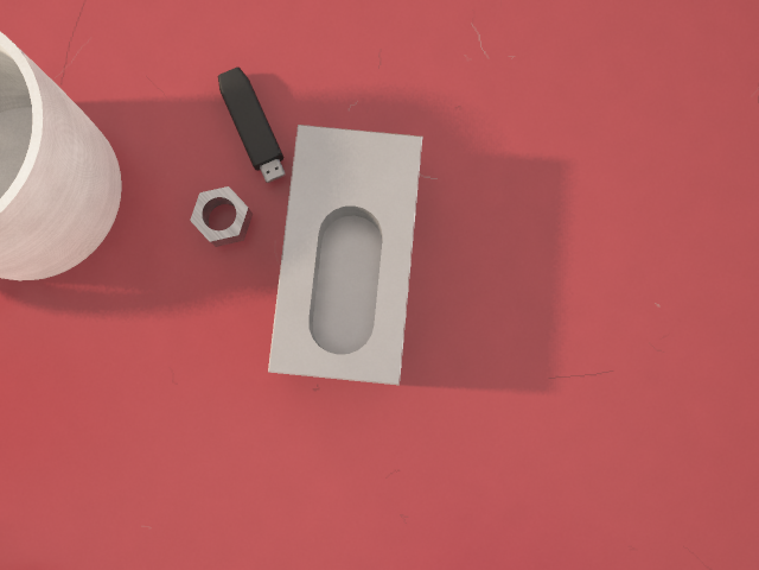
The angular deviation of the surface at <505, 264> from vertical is 90°.
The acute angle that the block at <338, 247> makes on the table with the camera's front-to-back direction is 5°.
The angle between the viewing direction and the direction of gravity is 8°.
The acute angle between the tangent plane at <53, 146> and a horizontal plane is 90°.
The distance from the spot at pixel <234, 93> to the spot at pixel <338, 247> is 7 cm.
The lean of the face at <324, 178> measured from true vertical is 90°.
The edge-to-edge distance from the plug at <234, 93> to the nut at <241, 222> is 1 cm.
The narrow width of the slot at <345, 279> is 2 cm.
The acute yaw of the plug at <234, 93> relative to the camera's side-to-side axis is 66°.
